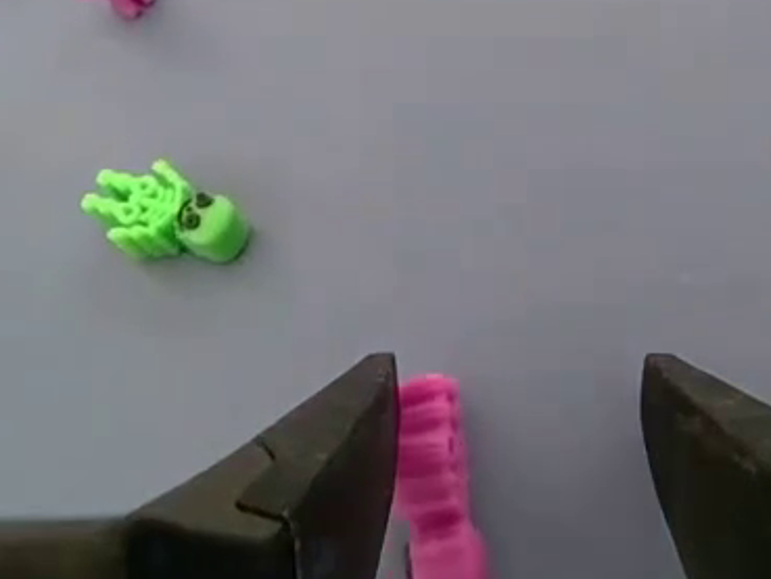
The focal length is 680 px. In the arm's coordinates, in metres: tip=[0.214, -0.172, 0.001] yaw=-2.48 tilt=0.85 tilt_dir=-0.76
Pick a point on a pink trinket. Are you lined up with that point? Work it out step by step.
Pink trinket: at (439, 488)
Going straight down, the gripper lands at: (525, 409)
Offset right in the image: about -0.014 m
Offset up in the image: about -0.015 m
Image right, in the arm's axes = (cos(yaw), sin(yaw)) = (cos(-2.48), sin(-2.48)) = (-0.789, -0.614)
Image up, in the arm's axes = (-sin(yaw), cos(yaw)) = (0.614, -0.789)
Move = offset right * image right + offset up * image up = -0.014 * (-0.789, -0.614) + (-0.015) * (0.614, -0.789) = (0.002, 0.020) m
New position = tip + move = (0.214, -0.172) + (0.002, 0.020) = (0.216, -0.152) m
Distance to move = sqrt(0.002^2 + 0.020^2) = 0.02010 m
Lined up (within 0.02 m)? 0.02010 >= 0.02, so no
